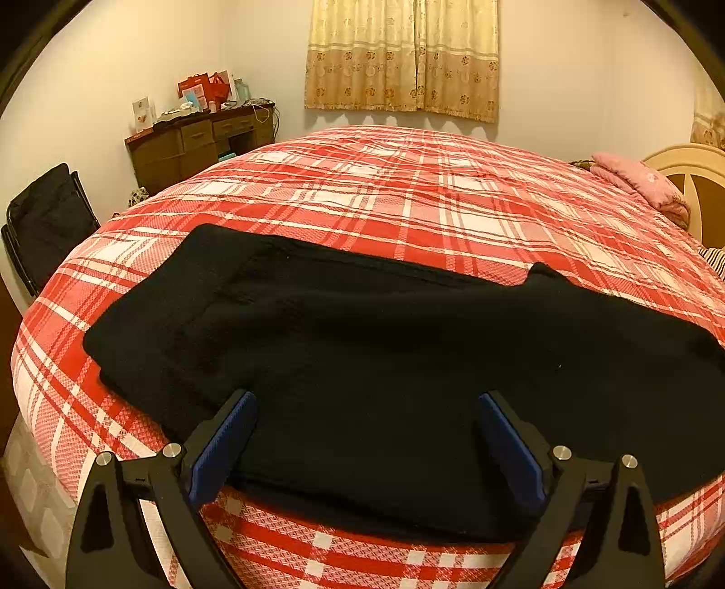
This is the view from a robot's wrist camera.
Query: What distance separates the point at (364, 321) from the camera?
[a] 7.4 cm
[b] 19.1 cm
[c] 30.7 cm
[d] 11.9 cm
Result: d
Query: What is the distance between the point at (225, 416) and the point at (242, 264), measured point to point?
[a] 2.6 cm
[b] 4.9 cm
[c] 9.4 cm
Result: c
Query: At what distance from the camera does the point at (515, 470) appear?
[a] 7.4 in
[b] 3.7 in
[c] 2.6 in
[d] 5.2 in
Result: c
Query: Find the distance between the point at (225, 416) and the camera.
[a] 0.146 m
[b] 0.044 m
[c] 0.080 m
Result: c
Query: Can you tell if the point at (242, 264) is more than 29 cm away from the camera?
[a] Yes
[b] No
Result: b
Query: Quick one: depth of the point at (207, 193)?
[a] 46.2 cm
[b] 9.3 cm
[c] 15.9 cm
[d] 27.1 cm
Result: d
